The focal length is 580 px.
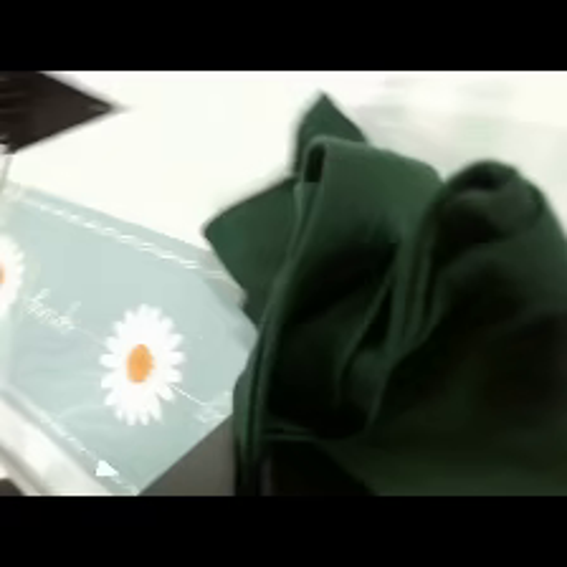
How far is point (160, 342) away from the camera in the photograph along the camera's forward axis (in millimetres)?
579

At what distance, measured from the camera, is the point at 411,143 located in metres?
0.447

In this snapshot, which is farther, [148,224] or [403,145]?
[148,224]

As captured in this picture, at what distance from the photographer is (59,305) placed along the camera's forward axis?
2.271 feet

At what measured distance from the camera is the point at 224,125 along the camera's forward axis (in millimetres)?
577

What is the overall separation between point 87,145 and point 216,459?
2.113ft

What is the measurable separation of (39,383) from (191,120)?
351 millimetres

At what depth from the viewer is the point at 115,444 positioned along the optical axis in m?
0.595

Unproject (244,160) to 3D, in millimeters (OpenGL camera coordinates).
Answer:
(-2, 147, -551)

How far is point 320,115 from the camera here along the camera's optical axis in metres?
0.501

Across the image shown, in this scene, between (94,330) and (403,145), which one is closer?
(403,145)

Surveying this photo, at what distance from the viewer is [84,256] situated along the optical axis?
0.679 metres

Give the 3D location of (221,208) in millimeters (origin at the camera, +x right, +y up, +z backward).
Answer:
(-24, 102, -559)

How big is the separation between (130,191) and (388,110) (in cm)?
30.7

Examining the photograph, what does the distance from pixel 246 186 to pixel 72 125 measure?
1.050 ft

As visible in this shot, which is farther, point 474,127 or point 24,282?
point 24,282

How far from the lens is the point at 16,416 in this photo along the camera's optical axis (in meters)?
0.706

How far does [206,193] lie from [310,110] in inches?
5.15

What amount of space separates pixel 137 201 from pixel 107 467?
28.6 centimetres

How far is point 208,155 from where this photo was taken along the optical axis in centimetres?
58.2

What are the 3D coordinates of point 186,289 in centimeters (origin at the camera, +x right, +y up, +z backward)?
(-5.9, 2.5, -57.0)
